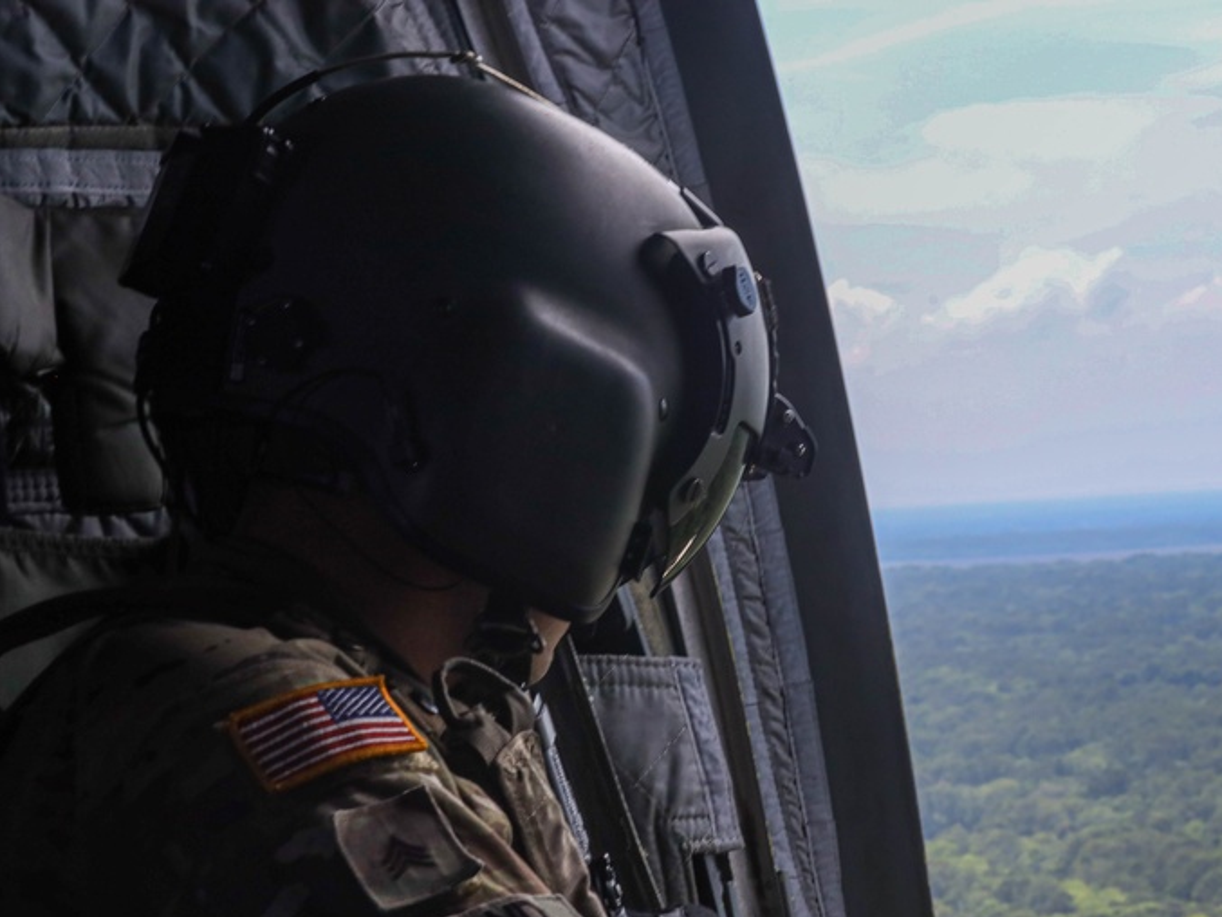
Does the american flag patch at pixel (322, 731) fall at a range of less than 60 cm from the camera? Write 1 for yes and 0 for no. 0
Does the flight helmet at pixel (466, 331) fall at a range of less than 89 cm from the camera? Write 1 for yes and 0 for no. 0
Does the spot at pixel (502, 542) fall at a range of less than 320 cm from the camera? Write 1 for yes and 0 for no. 1
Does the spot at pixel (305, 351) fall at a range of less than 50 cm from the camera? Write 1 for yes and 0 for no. 0
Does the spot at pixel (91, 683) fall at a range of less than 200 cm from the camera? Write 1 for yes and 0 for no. 1
